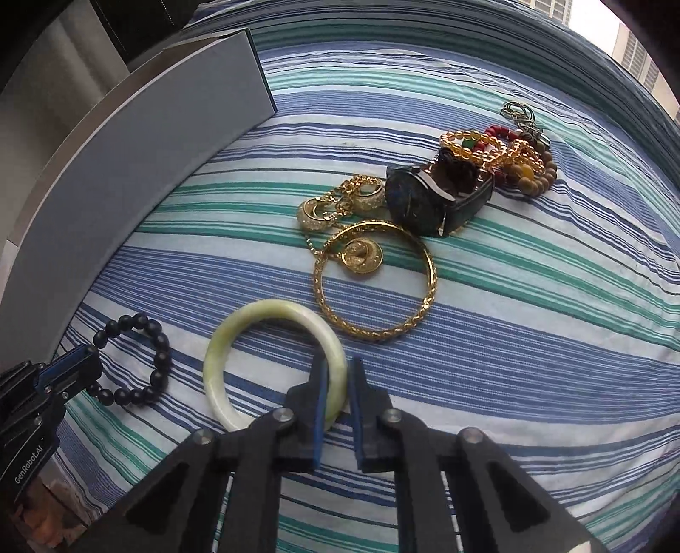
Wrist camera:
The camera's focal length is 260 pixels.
* **pixel 136,320 z distance from camera:** 13.7 centimetres
* **pixel 523,404 z distance from camera:** 10.1 centimetres
* **pixel 194,247 z distance from camera:** 15.9 centimetres
* **pixel 302,252 z distance from camera:** 14.5 centimetres
* **pixel 383,370 z distance from camera:** 11.9 centimetres
